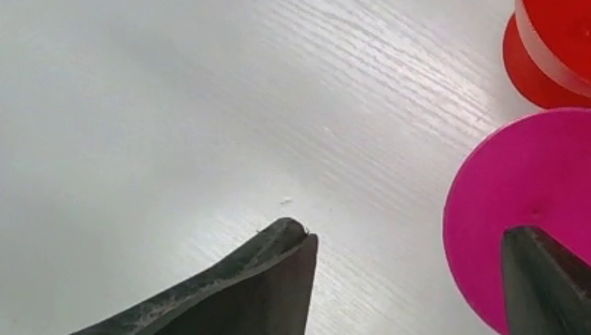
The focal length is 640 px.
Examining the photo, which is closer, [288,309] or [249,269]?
[249,269]

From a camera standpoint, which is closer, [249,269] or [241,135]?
[249,269]

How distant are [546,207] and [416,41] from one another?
0.438 ft

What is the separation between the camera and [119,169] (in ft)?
1.39

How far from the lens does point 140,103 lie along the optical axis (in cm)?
42.0

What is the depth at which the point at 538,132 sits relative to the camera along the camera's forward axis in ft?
0.71

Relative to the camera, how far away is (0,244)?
1.456 ft

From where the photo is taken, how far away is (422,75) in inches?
14.70

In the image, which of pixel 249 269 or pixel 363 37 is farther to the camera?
pixel 363 37

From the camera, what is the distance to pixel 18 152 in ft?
1.45

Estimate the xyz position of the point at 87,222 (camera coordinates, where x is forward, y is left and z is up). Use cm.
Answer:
(42.9, 12.7, -3.4)

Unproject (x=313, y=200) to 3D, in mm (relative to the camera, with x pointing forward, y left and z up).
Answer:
(391, -13, -20)

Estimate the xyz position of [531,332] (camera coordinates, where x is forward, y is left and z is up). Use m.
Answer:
(0.112, -0.044, -0.031)

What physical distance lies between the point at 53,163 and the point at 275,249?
13.56 inches

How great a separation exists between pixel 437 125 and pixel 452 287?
9.7 centimetres

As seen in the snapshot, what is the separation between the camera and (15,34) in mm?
443

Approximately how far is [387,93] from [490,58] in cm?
6.5

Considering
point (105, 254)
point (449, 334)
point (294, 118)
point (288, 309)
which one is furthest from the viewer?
point (105, 254)

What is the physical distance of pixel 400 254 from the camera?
0.38 meters

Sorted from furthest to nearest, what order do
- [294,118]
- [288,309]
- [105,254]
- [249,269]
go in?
[105,254] > [294,118] > [288,309] > [249,269]

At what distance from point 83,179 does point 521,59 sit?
281 millimetres

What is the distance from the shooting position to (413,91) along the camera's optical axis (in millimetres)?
375

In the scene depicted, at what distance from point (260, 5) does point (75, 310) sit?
224 mm
